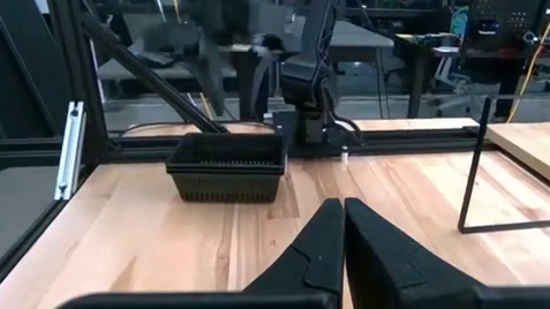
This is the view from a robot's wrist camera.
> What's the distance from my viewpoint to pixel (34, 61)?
approx. 105.6 inches
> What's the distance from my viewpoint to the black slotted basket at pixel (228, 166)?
approx. 19.9 inches
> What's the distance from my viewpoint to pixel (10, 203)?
approx. 22.0 inches
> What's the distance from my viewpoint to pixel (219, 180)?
approx. 19.9 inches
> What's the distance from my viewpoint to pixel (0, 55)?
approx. 96.7 inches
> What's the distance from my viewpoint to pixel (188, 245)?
approx. 17.7 inches
